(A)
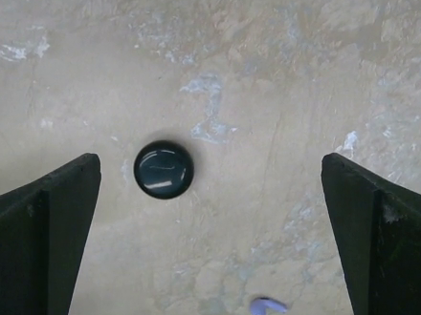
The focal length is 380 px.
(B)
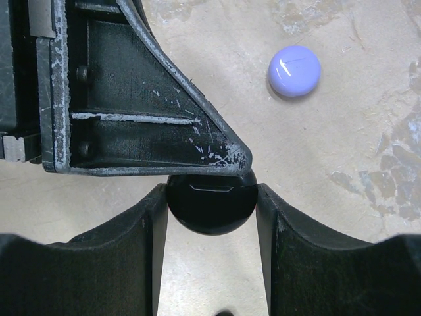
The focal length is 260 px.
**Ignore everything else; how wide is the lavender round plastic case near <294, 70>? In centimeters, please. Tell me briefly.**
Just about 4.9 centimetres.

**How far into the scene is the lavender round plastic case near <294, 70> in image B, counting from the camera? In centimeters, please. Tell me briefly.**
Approximately 24.4 centimetres.

